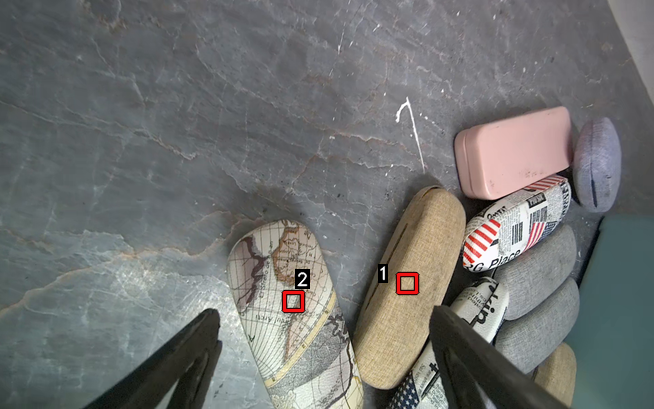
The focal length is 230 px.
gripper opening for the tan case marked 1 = 5.7 centimetres.
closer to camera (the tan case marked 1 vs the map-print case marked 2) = The map-print case.
